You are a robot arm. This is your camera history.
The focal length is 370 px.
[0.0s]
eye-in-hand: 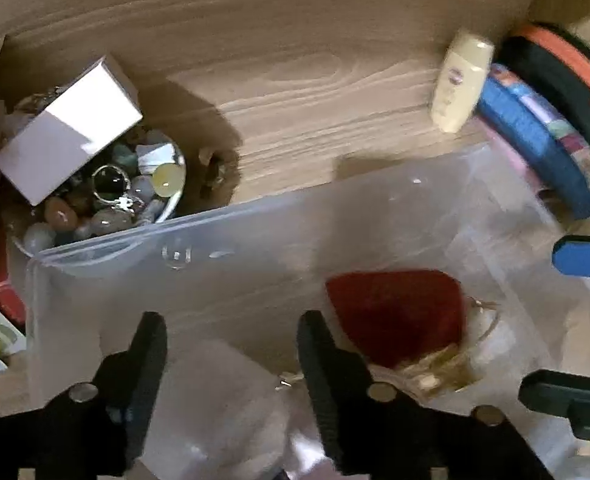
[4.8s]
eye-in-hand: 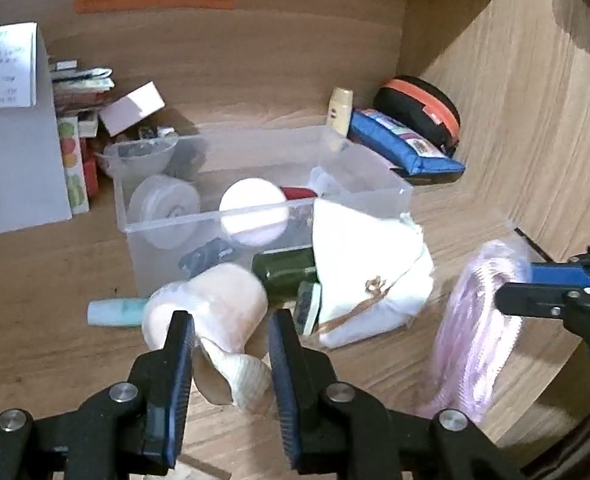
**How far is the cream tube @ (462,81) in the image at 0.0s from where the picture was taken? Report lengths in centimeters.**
29.3cm

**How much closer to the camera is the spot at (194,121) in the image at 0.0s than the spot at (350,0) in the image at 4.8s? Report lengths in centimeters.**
24.8cm

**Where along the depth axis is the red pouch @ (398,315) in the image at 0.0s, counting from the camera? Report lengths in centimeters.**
20.1cm

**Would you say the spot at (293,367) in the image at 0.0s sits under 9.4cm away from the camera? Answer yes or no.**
No

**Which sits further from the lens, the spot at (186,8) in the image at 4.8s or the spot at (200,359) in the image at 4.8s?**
The spot at (186,8) in the image at 4.8s

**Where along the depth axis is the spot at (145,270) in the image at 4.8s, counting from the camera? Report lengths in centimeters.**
26.8cm

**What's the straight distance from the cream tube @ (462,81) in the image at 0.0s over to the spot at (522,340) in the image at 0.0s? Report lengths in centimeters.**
22.2cm

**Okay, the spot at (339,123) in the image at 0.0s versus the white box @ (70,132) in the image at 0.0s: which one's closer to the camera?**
The white box @ (70,132) in the image at 0.0s

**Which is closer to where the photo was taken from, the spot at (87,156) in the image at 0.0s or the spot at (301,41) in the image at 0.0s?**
The spot at (87,156) in the image at 0.0s

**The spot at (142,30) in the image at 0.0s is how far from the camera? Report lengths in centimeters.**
18.3cm

